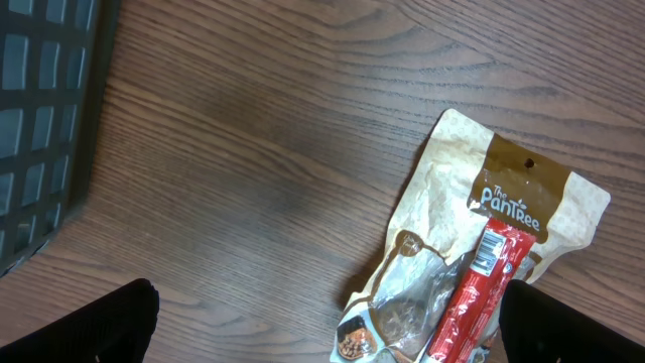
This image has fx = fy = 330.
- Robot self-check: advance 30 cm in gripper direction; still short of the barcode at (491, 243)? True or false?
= false
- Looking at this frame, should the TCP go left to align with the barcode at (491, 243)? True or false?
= false
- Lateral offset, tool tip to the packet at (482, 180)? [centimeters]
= 12.1 to the right
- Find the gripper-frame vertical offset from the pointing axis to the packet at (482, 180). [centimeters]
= 3.6 down
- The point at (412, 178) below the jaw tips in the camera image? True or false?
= false
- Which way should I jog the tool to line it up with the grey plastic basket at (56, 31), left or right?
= left
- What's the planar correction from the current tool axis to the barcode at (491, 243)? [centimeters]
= 12.8 to the right, then 7.9 down
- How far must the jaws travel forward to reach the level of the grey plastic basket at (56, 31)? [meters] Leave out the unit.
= 0.128
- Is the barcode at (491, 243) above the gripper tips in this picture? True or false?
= true
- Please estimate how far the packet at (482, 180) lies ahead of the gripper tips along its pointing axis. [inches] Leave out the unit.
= 6.0
